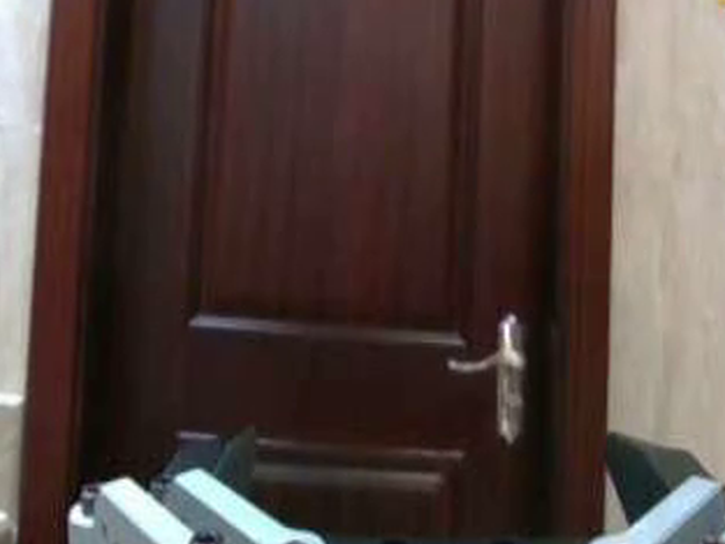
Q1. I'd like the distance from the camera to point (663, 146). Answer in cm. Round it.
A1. 108

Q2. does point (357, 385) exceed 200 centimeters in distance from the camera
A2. No

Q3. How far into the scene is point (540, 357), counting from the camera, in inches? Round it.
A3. 45

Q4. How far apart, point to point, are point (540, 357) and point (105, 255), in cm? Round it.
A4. 66

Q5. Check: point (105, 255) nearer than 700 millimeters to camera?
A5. No

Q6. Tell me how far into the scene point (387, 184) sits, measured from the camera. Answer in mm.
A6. 1187

